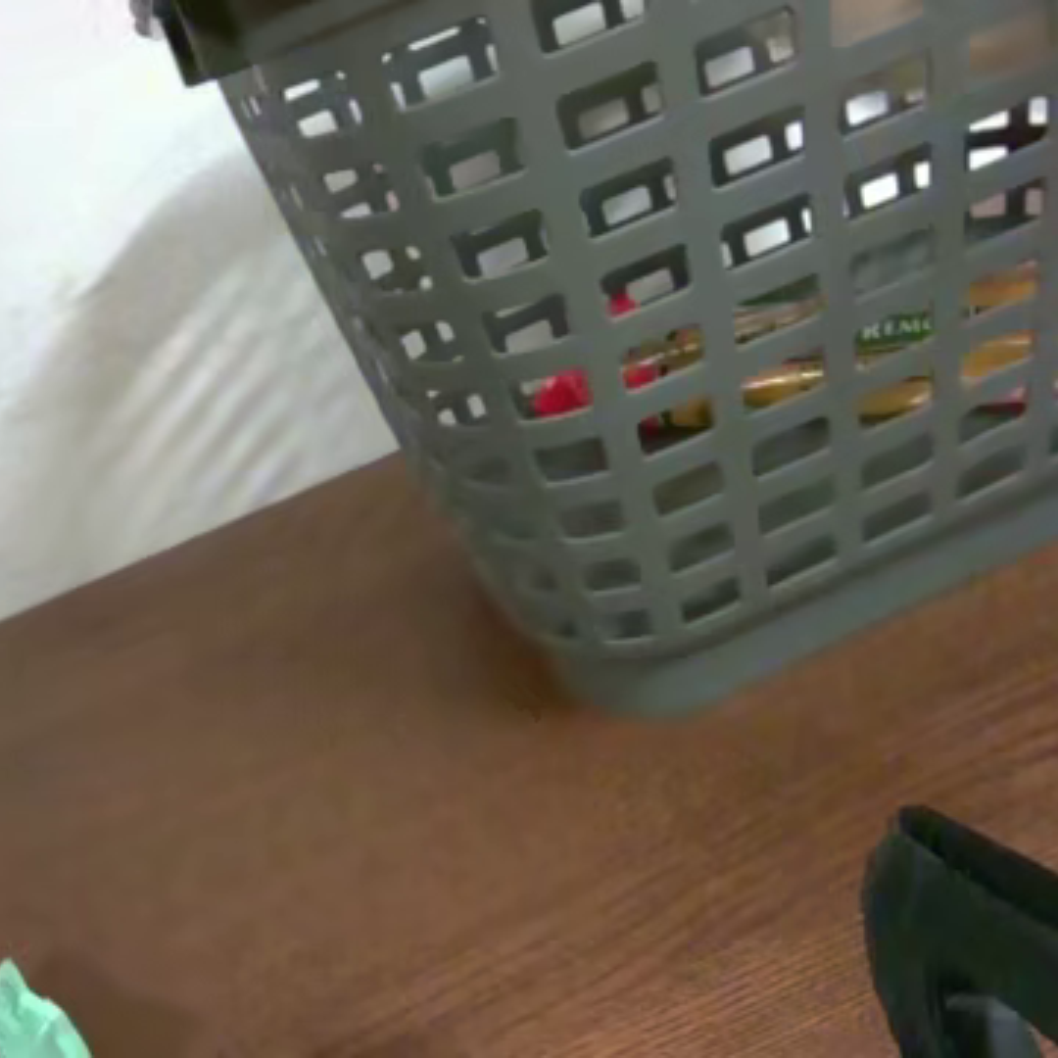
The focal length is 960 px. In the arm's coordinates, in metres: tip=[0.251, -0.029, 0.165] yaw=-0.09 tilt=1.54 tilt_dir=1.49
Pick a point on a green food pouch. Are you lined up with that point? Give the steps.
Green food pouch: at (16, 1012)
Going straight down, the gripper lands: below the image
Offset right in the image ≈ -0.188 m
Offset up in the image ≈ 0.129 m
Image right, in the arm's axes = (cos(yaw), sin(yaw)) = (cos(-0.09), sin(-0.09)) = (0.996, -0.090)
Image up, in the arm's axes = (-sin(yaw), cos(yaw)) = (0.090, 0.996)
Move = offset right × image right + offset up × image up = -0.188 × (0.996, -0.090) + 0.129 × (0.090, 0.996) = (-0.176, 0.145) m
Target = tip + move = (0.251, -0.029) + (-0.176, 0.145) = (0.075, 0.116) m
Length of the move = √((-0.176)² + 0.145²) = 0.228 m
Lined up (within 0.02 m)? 0.228 ≥ 0.02, so no
